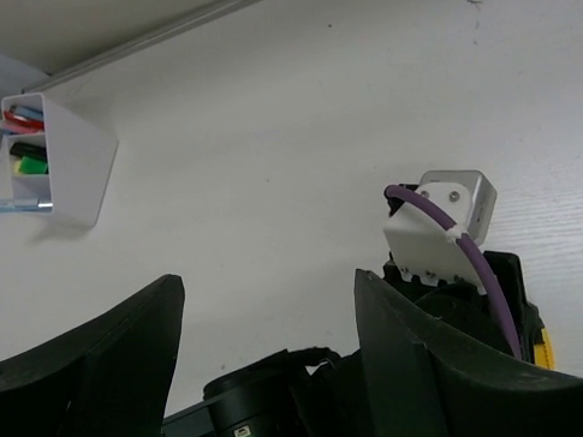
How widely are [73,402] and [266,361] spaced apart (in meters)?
0.187

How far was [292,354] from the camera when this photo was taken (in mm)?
260

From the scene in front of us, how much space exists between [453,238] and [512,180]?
0.209m

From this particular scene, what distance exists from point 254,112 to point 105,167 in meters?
0.249

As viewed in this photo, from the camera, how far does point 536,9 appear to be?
46.8 centimetres

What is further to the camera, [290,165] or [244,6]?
[244,6]

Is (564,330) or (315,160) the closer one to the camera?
(564,330)

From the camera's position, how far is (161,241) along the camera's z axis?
612mm

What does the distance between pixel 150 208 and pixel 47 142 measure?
0.153 metres

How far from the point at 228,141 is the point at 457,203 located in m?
0.388

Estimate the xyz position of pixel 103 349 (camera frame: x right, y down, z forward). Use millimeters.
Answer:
(-34, 24, 86)

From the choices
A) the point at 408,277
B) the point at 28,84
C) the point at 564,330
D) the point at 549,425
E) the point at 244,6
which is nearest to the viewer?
the point at 549,425

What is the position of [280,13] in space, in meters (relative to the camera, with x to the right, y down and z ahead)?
(-0.015, -0.272, 0.629)

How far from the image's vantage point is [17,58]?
90.7 centimetres

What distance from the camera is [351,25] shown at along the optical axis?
1.864 feet

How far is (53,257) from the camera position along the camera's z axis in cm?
70.6

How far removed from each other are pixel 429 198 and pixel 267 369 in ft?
0.445

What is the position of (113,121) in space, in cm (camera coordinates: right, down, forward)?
(-27.6, -15.0, 73.2)

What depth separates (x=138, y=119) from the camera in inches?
27.73

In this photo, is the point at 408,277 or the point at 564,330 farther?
the point at 564,330

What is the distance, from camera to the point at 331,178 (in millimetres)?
521

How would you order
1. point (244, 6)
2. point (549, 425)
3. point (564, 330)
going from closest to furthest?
1. point (549, 425)
2. point (564, 330)
3. point (244, 6)

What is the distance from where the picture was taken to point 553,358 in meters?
0.374
